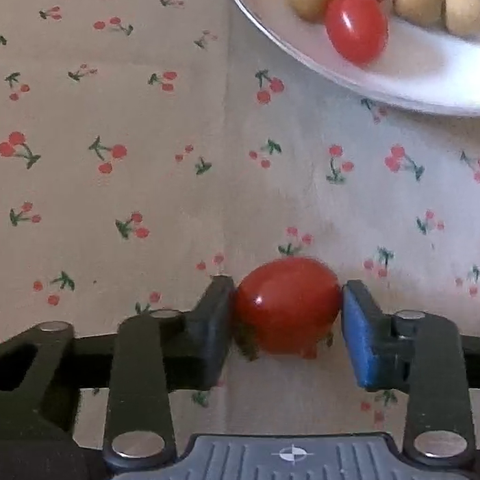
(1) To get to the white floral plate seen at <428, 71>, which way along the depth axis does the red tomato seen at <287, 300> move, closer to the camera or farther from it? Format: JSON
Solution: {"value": "farther"}
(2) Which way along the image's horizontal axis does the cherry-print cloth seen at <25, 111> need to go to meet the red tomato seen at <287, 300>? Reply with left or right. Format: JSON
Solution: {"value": "right"}
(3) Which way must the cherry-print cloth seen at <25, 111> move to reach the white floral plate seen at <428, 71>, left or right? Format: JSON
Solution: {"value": "right"}
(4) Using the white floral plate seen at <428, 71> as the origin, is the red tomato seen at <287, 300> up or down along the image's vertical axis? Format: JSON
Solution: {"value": "down"}
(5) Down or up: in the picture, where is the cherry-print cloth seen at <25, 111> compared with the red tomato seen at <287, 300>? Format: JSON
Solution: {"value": "up"}
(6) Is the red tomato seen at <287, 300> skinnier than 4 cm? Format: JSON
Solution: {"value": true}
